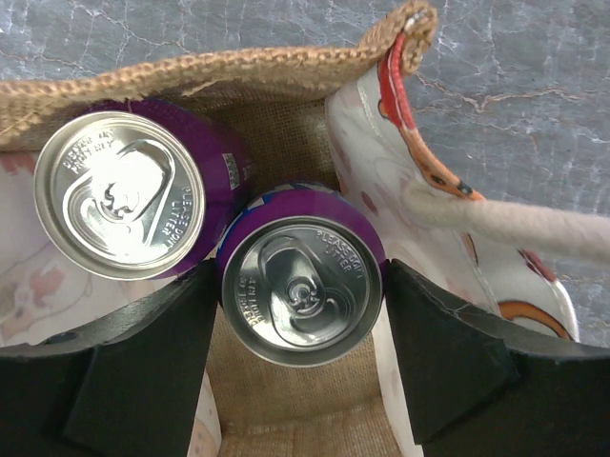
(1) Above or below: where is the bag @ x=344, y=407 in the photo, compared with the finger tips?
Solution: below
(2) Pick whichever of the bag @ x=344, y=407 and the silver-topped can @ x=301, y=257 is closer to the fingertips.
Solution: silver-topped can
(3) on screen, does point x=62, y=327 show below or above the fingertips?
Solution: below
